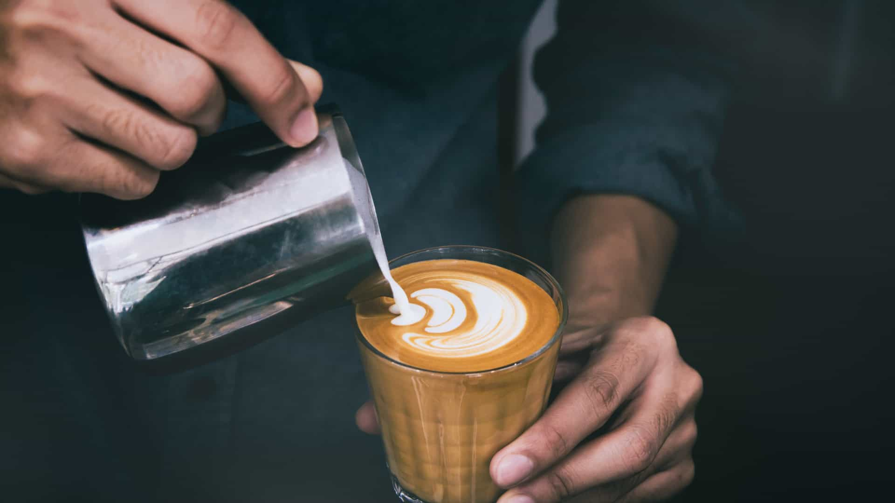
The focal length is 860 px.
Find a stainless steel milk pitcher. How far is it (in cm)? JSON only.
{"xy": [234, 239], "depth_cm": 29.5}
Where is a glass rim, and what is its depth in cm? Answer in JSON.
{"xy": [500, 368], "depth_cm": 31.1}
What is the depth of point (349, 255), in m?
0.307
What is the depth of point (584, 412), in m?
0.338
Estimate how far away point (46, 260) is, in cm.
45.4
